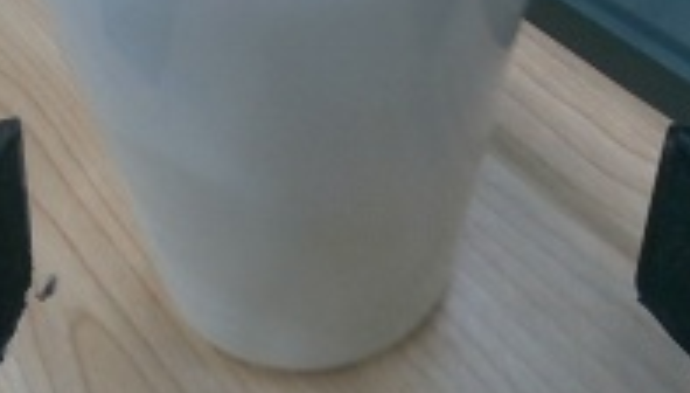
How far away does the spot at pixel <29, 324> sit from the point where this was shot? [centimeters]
around 16.0cm

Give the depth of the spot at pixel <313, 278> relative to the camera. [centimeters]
around 12.4cm

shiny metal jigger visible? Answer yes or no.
no

